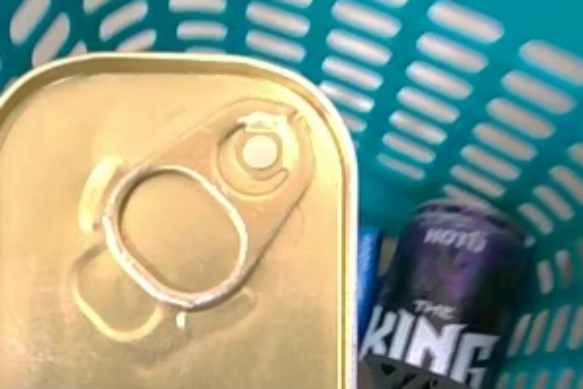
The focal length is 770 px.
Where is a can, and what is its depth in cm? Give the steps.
Location: (458, 266)
Edges: (389, 270), (509, 313)
Size in the image = √((509 - 389)² + (313 - 270)²) = 127 px
Real size ≈ 5.4 cm
Depth = focal length × real size / size in the image = 770 × 5.4 / 127 = 32.7 cm
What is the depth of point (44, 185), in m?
0.118
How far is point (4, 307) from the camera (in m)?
0.116
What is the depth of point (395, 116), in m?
0.331
